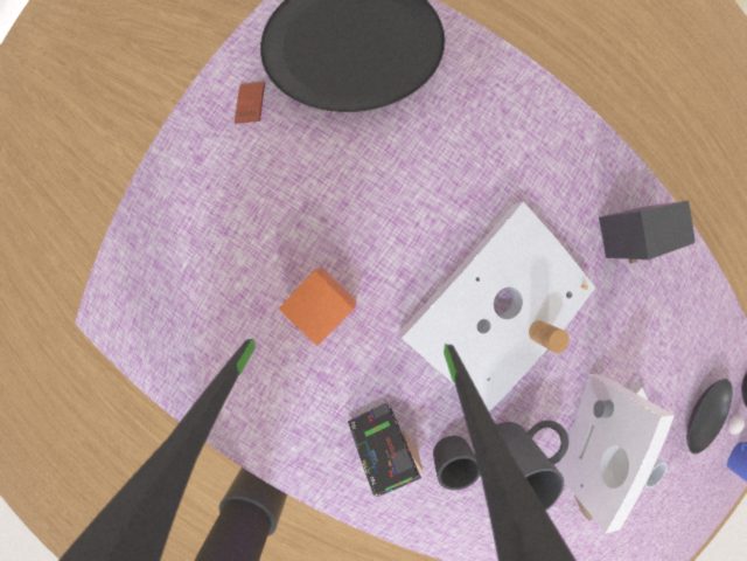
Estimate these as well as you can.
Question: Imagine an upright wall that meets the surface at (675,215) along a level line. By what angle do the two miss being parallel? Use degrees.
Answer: About 90 degrees

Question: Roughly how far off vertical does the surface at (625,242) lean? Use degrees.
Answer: About 0 degrees

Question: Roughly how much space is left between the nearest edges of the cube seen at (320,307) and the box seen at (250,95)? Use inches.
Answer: About 7 inches

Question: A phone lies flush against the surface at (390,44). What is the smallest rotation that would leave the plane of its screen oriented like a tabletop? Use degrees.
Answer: About 0 degrees

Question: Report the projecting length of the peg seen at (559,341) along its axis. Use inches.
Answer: About 2 inches

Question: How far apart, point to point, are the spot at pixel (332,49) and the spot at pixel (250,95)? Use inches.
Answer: About 4 inches

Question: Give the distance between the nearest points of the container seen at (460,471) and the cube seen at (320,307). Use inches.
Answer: About 8 inches

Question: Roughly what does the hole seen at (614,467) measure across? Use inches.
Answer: About 2 inches

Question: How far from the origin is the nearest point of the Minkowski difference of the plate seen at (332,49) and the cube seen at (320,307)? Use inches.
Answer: About 7 inches

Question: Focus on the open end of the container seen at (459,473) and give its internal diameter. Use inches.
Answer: About 2 inches

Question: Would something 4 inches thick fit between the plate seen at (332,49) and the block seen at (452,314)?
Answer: Yep

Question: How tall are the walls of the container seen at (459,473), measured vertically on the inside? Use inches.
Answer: About 2 inches

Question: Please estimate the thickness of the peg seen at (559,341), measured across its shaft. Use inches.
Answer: About 1 inch

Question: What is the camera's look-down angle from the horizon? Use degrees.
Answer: About 85 degrees

